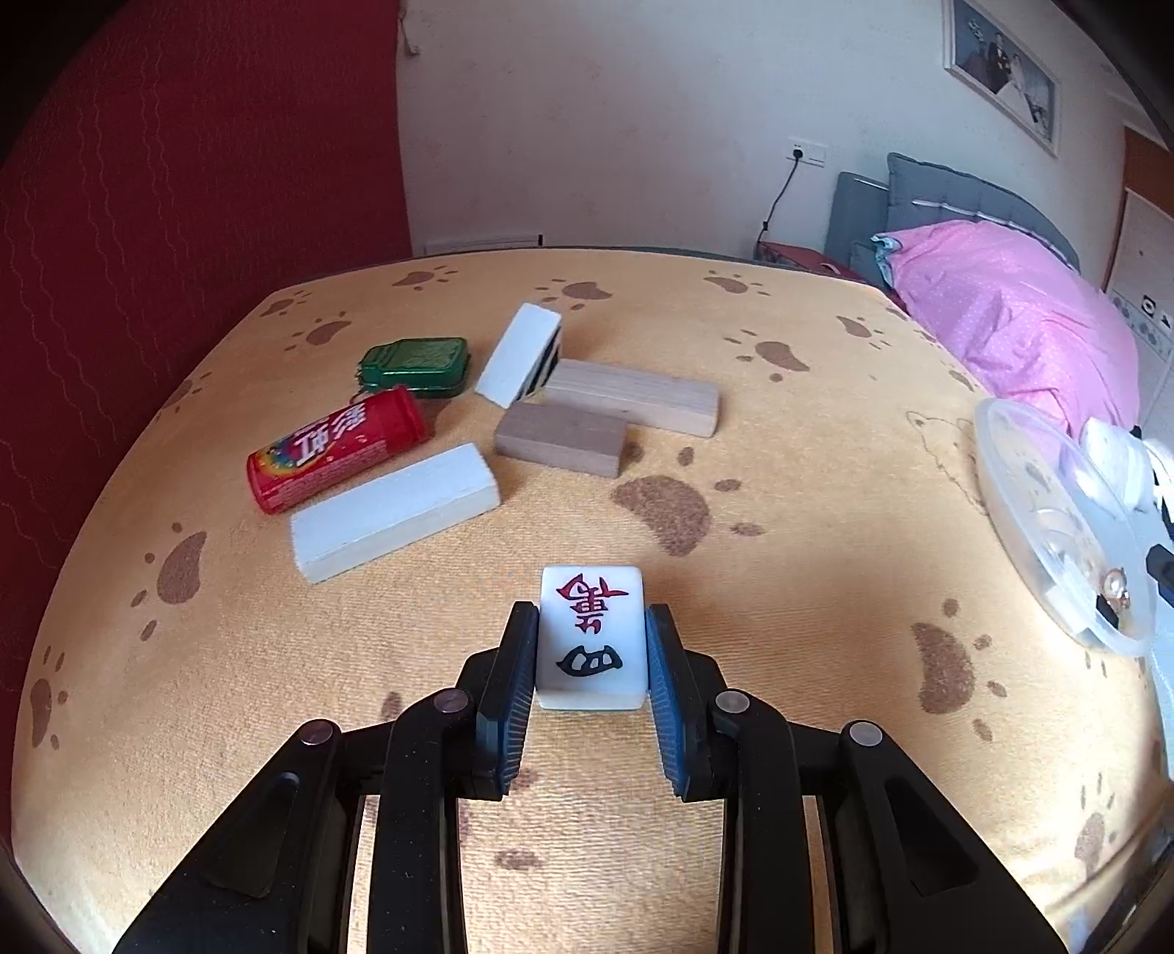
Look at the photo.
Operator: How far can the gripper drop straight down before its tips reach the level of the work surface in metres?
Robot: 0.025 m.
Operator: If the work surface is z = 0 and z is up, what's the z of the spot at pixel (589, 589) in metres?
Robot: 0.038 m.
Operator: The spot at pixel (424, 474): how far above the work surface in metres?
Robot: 0.015 m.
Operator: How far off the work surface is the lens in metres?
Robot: 0.145 m.
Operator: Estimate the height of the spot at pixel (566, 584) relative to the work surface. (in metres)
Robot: 0.038 m.
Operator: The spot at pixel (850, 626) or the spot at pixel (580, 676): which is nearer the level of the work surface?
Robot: The spot at pixel (850, 626).
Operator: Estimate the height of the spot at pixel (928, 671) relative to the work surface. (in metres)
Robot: 0.000 m.
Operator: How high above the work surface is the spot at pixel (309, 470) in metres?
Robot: 0.020 m.
